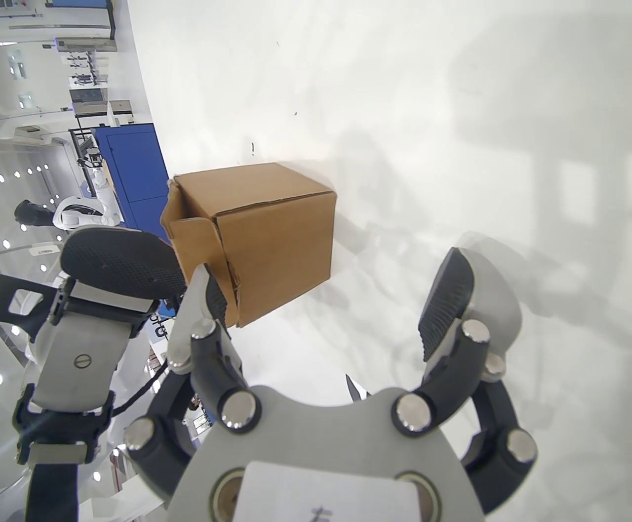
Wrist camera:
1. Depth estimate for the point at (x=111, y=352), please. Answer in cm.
14
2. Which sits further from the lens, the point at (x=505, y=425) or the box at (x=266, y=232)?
box at (x=266, y=232)
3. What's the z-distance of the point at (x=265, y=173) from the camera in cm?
17
